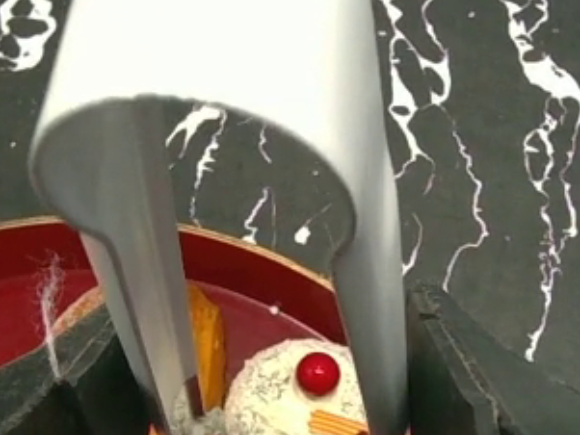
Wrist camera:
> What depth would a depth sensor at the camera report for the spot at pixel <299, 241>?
About 308mm.
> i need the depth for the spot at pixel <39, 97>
About 336mm.
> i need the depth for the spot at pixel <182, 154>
About 324mm.
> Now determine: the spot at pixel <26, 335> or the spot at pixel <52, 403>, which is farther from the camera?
The spot at pixel <26, 335>.
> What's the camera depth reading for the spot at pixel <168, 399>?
About 129mm.
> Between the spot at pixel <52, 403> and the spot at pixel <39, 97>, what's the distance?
About 264mm.
